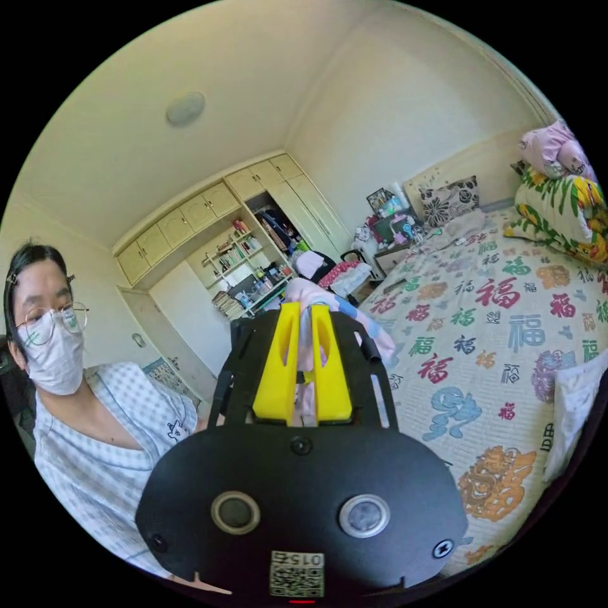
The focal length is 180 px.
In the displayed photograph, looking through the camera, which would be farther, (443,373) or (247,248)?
(247,248)

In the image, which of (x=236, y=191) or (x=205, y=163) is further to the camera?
(x=236, y=191)

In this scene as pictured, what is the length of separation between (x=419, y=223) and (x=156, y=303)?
11.652 ft

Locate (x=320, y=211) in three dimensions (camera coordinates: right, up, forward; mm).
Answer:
(243, 1476, 2460)

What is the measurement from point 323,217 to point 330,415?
281.4 centimetres

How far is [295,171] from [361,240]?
166.6cm

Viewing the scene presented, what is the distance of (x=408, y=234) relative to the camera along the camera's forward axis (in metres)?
1.418

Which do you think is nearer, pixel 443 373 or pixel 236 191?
pixel 443 373

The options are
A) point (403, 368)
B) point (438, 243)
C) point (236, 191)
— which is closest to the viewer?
point (403, 368)

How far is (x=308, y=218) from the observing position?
2396mm

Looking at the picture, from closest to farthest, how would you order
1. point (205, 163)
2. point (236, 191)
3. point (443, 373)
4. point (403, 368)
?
point (443, 373) < point (403, 368) < point (205, 163) < point (236, 191)

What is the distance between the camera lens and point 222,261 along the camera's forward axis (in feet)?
8.077

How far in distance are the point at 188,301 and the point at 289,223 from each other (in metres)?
1.926

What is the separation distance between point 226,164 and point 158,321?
2395mm

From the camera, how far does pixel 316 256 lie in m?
1.925

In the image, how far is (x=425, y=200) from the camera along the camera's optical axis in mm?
1135

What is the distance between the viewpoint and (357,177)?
1842mm

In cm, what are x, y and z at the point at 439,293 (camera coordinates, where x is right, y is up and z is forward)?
(57.5, 6.4, 63.0)

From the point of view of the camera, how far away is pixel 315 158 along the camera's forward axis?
2.063 metres

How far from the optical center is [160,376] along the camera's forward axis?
1.250 metres

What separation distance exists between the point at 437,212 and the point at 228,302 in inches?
95.57

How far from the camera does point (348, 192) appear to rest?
6.910 ft

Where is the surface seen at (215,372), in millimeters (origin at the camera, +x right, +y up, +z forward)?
(-1427, -1016, 2504)
